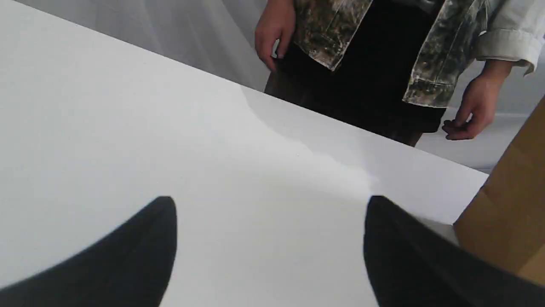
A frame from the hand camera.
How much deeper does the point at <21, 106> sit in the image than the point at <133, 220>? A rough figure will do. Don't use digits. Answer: Thirty-one centimetres
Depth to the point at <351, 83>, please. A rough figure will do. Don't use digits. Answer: Seventy-three centimetres
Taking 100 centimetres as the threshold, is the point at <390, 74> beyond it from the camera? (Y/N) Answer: N
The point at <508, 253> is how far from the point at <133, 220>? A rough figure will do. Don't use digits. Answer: Forty-one centimetres
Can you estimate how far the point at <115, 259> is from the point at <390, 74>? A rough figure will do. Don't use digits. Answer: Sixty-nine centimetres
